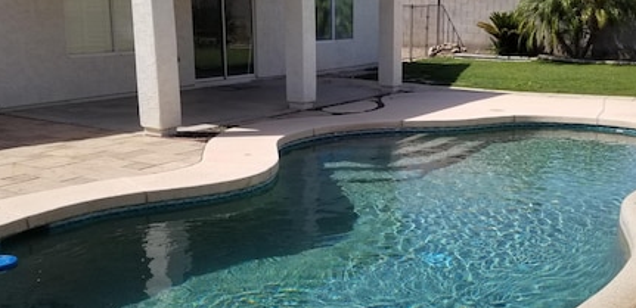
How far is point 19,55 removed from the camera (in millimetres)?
12648

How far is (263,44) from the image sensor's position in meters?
17.8

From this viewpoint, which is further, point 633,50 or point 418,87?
point 633,50

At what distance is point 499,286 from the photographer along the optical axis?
587 cm

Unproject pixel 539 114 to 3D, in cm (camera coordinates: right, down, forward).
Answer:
(409, -74, 1289)

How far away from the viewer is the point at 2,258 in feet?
20.2

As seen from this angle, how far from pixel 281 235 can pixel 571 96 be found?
10.1m

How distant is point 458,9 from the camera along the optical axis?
2487 centimetres

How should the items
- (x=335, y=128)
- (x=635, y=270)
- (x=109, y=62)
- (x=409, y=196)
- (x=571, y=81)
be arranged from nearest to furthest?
(x=635, y=270), (x=409, y=196), (x=335, y=128), (x=109, y=62), (x=571, y=81)

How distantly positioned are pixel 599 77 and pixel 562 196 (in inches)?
398

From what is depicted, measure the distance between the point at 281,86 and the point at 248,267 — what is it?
10.5m

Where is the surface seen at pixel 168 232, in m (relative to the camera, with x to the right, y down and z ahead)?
(-1.50, 0.79, 7.21)

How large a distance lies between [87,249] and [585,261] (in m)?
4.61

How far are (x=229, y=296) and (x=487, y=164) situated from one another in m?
5.55

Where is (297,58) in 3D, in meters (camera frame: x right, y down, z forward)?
(-0.37, -1.74, 13.00)

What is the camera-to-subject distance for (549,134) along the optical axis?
12228 mm

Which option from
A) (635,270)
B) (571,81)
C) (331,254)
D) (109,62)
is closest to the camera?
(635,270)

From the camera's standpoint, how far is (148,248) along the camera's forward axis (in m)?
6.82

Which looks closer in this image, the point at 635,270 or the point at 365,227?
the point at 635,270

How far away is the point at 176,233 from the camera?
719 centimetres

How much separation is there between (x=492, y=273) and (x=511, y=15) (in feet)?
59.7

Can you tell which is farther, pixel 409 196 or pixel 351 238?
pixel 409 196

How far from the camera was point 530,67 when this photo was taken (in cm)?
1995
